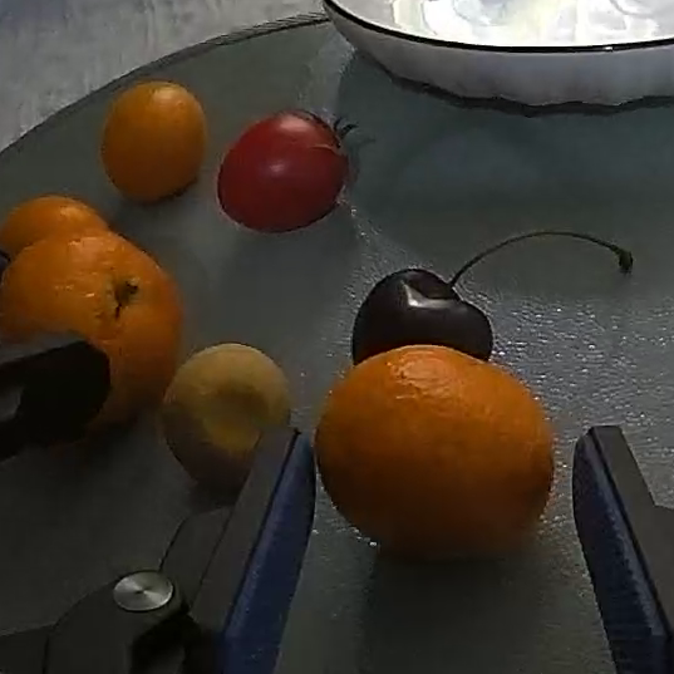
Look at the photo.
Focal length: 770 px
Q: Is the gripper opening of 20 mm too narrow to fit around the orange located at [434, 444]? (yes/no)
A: yes
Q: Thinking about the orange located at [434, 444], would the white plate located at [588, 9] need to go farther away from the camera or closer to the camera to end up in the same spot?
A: closer
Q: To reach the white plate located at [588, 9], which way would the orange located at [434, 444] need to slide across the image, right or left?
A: right
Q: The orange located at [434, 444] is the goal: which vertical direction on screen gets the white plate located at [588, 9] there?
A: down
